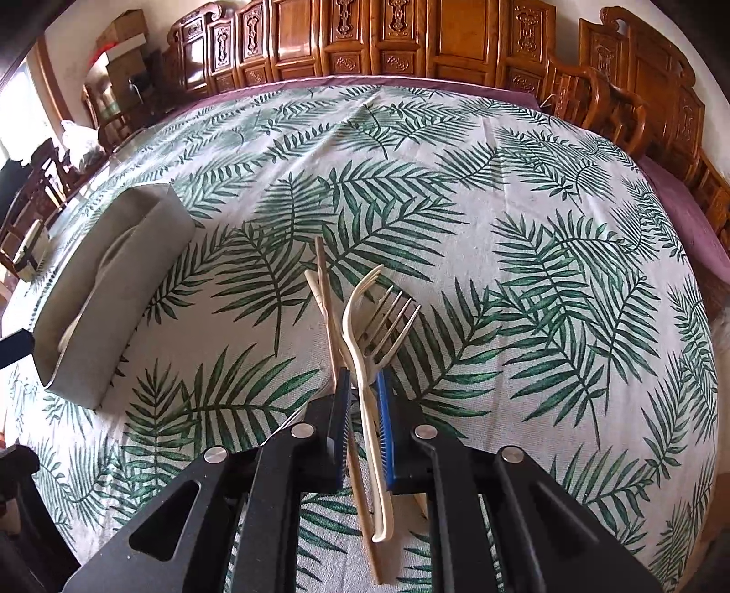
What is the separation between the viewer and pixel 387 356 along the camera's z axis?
0.151 m

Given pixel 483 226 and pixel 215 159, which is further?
pixel 215 159

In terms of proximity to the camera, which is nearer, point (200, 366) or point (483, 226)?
point (200, 366)

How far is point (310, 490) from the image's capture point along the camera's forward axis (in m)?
0.066

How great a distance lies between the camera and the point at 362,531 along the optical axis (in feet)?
0.341

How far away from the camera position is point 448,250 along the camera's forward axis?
185mm

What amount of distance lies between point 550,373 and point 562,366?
10 mm

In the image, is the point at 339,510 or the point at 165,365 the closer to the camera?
the point at 339,510

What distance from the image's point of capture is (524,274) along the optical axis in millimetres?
171

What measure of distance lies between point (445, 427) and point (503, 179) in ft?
0.748

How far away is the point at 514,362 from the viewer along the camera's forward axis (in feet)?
0.465

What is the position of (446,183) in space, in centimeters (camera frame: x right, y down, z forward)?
(7.3, -10.9, 22.3)

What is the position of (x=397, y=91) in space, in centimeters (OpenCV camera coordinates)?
(5.9, -37.3, 37.7)

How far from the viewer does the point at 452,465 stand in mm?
64

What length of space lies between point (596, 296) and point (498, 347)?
0.101 meters

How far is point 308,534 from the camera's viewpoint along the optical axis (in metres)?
0.105

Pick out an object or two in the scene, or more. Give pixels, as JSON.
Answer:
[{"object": "window", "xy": [18, 105]}]

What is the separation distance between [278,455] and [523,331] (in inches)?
5.85
